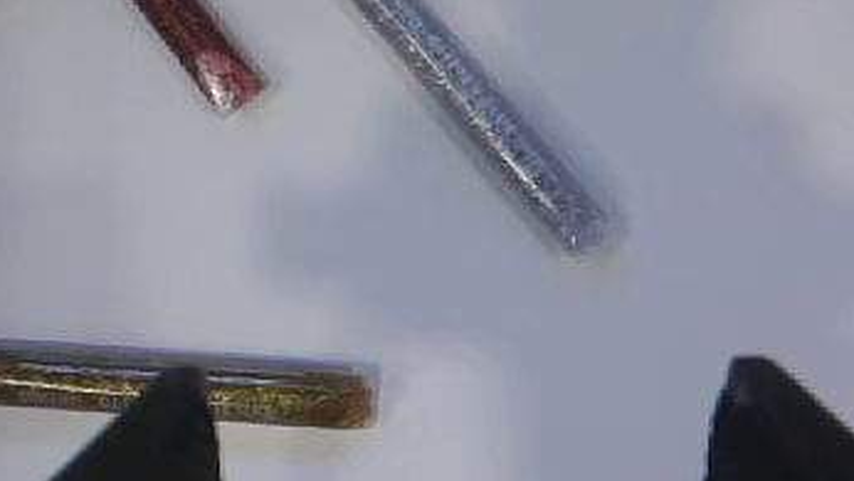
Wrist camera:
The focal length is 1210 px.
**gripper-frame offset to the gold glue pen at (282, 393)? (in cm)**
Left 4.0 cm, down 10.6 cm, forward 14.7 cm

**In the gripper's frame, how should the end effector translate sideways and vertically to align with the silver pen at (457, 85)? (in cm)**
Right 0.4 cm, down 4.1 cm

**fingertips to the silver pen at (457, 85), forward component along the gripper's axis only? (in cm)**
18.8 cm

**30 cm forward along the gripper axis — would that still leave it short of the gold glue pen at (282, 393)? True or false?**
False

